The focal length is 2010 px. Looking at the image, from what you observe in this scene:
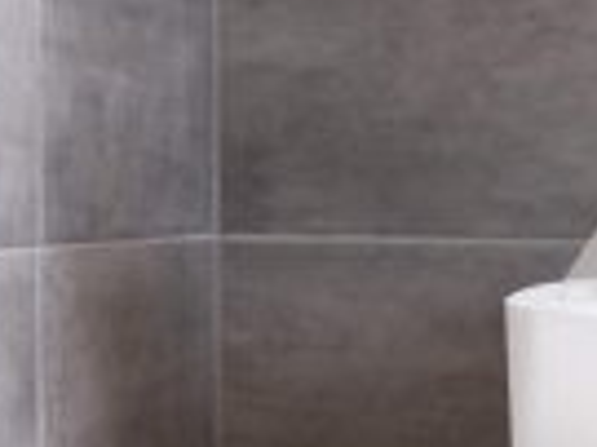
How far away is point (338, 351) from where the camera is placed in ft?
5.73

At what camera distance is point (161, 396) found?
1615 millimetres

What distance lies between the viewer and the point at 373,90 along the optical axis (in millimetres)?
1730

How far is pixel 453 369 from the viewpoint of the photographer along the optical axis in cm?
173

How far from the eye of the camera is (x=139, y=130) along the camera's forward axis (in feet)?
5.10

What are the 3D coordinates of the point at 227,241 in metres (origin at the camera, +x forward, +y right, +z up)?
(1.76, -0.06, -0.02)

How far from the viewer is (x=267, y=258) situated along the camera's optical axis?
1.76 meters

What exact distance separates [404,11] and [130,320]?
1.26 ft

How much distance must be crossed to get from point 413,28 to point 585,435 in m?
0.66

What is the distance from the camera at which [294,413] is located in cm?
176

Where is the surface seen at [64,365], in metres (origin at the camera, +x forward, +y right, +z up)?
(1.39, -0.16, -0.10)

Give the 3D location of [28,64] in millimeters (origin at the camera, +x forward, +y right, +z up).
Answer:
(1322, -173, 103)

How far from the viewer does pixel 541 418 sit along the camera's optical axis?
44.8 inches

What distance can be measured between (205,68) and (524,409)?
0.67m

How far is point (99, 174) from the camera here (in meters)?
1.46
